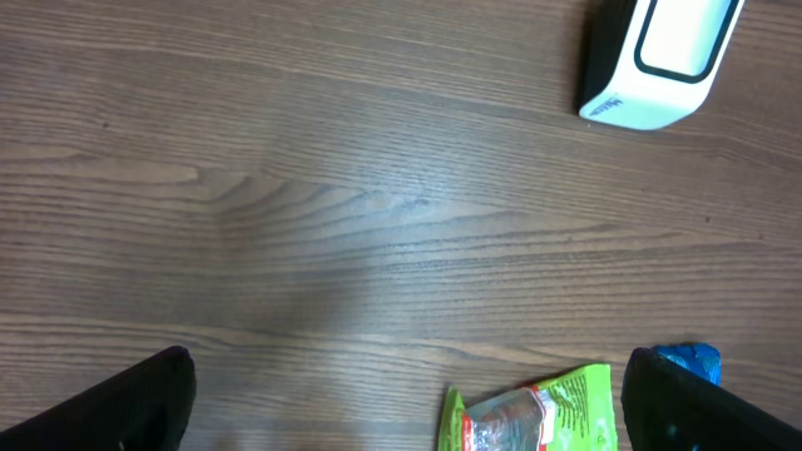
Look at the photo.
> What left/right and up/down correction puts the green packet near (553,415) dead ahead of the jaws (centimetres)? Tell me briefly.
13.0 centimetres to the right and 22.9 centimetres down.
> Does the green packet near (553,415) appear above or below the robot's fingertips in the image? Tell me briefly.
The green packet near (553,415) appears below the robot's fingertips in the image.
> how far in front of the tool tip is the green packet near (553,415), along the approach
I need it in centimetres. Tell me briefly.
17.2 centimetres.
